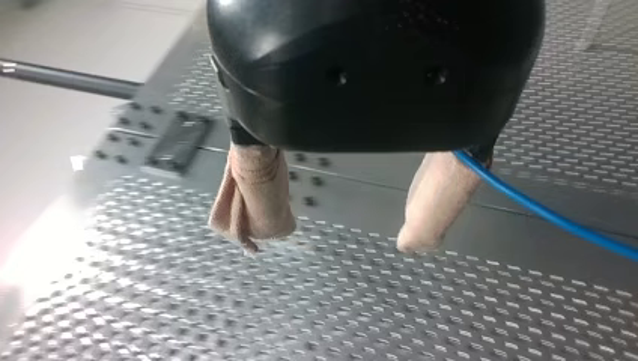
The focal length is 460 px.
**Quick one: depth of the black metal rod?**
Approx. 699 mm.

